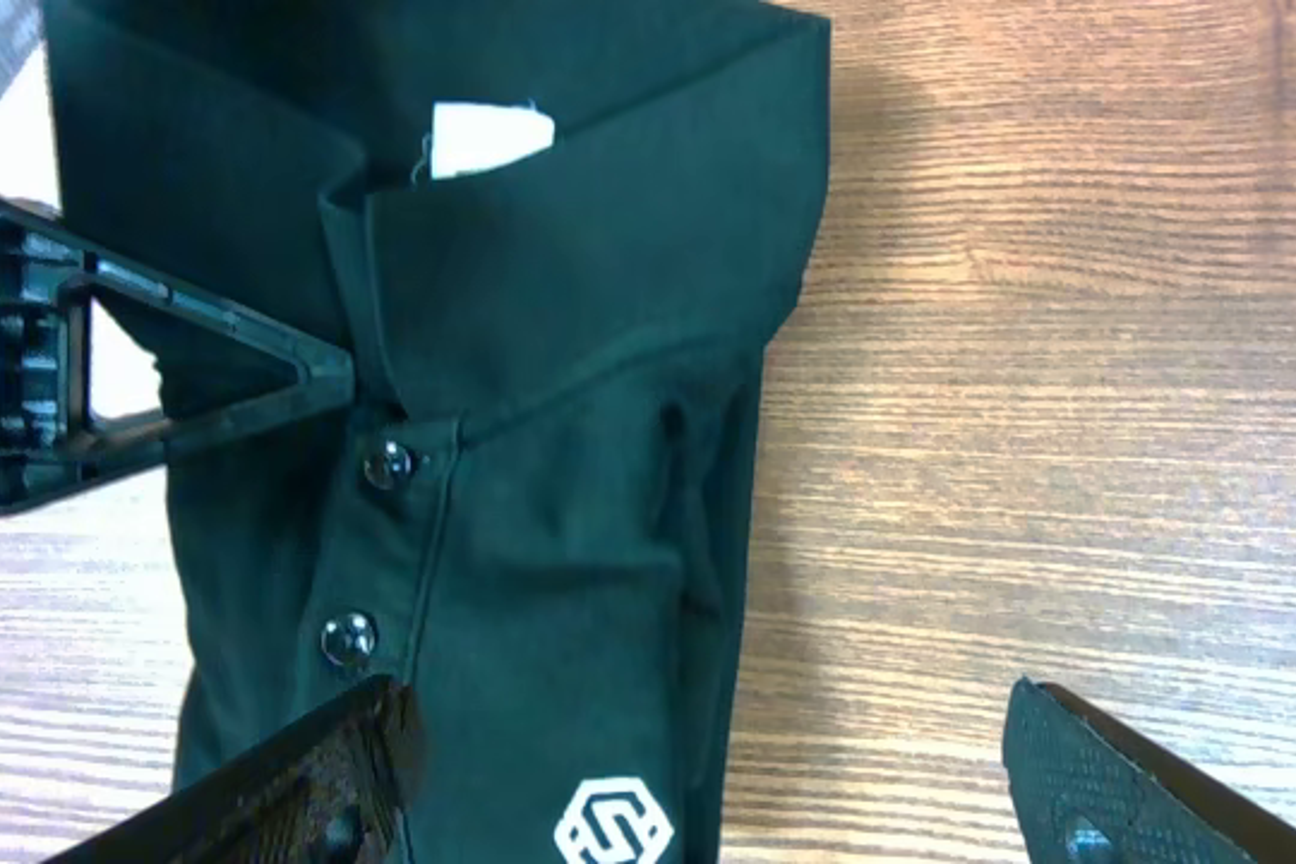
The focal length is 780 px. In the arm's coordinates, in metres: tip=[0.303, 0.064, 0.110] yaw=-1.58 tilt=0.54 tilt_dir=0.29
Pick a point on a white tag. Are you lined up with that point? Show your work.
White tag: at (488, 135)
Spot straight below the gripper: (789, 593)
Gap right in the picture: about -0.085 m
Gap up in the picture: about 0.129 m
Picture right, in the arm's axes = (cos(yaw), sin(yaw)) = (cos(-1.58), sin(-1.58)) = (-0.009, -1.000)
Picture up, in the arm's axes = (-sin(yaw), cos(yaw)) = (1.000, -0.009)
Move = gap right * picture right + gap up * picture up = -0.085 * (-0.009, -1.000) + 0.129 * (1.000, -0.009) = (0.130, 0.084) m
New position = tip + move = (0.303, 0.064) + (0.130, 0.084) = (0.433, 0.148) m
Length of the move = sqrt(0.130^2 + 0.084^2) = 0.155 m
Lined up (within 0.02 m)? 0.155 >= 0.02, so no
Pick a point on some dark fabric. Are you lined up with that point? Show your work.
Dark fabric: at (553, 296)
Spot straight below the gripper: (789, 593)
Gap right in the picture: about -0.061 m
Gap up in the picture: about 0.078 m
Picture right, in the arm's axes = (cos(yaw), sin(yaw)) = (cos(-1.58), sin(-1.58)) = (-0.009, -1.000)
Picture up, in the arm's axes = (-sin(yaw), cos(yaw)) = (1.000, -0.009)
Move = gap right * picture right + gap up * picture up = -0.061 * (-0.009, -1.000) + 0.078 * (1.000, -0.009) = (0.079, 0.060) m
New position = tip + move = (0.303, 0.064) + (0.079, 0.060) = (0.382, 0.124) m
Length of the move = sqrt(0.079^2 + 0.060^2) = 0.099 m
Lined up (within 0.02 m)? 0.099 >= 0.02, so no
